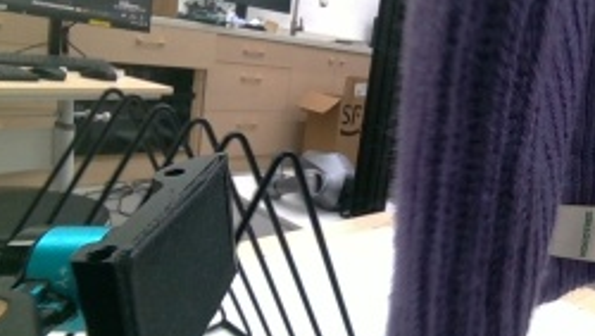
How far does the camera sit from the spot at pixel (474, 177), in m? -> 0.087 meters.
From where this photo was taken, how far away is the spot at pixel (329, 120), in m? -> 3.226 meters.
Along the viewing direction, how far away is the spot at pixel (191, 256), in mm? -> 84 millimeters.
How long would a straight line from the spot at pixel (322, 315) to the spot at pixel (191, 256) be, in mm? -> 367 millimeters.
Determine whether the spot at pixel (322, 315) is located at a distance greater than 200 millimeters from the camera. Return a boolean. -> True
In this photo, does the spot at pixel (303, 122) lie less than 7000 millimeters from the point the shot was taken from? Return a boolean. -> True
